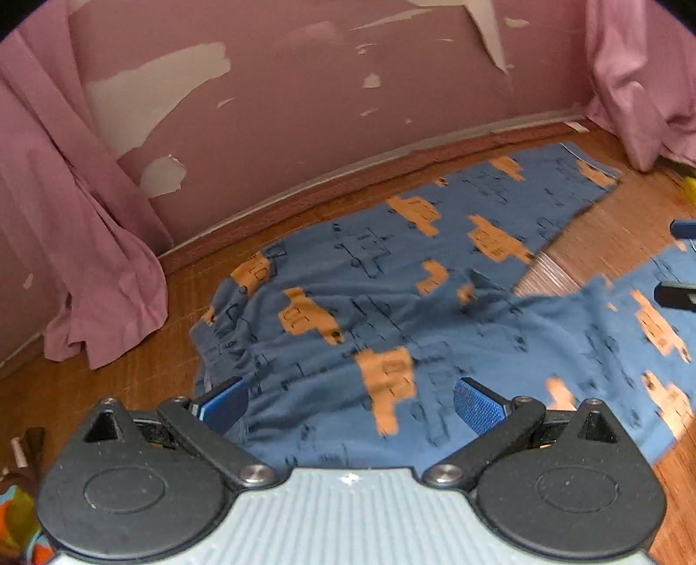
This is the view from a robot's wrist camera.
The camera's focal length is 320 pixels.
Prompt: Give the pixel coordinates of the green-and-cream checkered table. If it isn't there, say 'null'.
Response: null

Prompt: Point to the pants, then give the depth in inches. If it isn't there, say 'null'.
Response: (348,312), 11.9 in

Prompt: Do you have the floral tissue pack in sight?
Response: No

